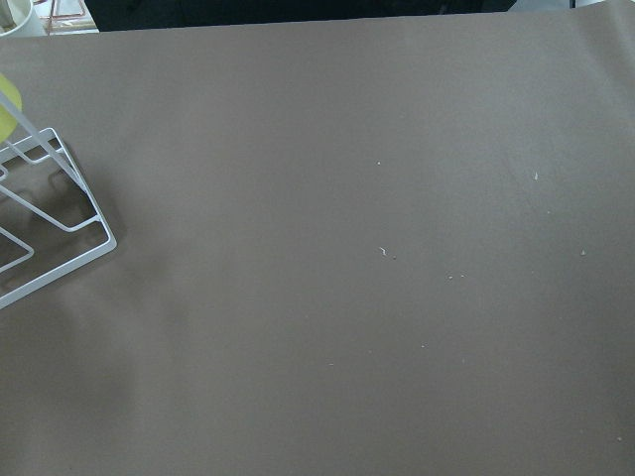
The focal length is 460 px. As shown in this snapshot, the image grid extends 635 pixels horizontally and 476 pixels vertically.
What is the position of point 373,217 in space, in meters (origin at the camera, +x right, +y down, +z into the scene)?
(0.049, -0.020, 0.408)

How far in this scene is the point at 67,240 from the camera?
1.265 ft

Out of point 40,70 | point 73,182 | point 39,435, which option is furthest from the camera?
point 40,70

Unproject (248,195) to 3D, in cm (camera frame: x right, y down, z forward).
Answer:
(-6.2, -4.0, 41.1)

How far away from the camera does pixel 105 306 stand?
36.9 centimetres

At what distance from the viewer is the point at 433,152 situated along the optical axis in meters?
0.43

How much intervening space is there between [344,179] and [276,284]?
115mm

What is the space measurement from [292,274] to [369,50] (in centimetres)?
25.4

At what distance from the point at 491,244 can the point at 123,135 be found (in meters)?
0.35

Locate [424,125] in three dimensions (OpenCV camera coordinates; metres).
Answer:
(0.102, -0.111, 0.446)

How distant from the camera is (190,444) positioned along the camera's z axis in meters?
0.34

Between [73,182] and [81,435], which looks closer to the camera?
[81,435]

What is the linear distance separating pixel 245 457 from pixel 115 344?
0.433ft

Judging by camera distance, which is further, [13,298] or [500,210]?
[500,210]

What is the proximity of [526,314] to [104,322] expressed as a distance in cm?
34.1

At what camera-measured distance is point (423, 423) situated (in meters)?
0.35

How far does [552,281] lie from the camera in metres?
0.39

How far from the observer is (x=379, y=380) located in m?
0.36

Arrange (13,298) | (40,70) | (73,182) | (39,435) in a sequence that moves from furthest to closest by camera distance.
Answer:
(40,70) → (73,182) → (13,298) → (39,435)

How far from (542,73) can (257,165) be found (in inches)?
12.17

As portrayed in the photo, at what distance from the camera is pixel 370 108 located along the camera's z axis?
0.45 meters

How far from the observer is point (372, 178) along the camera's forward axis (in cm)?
42.2

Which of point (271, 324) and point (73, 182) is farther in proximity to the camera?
point (73, 182)
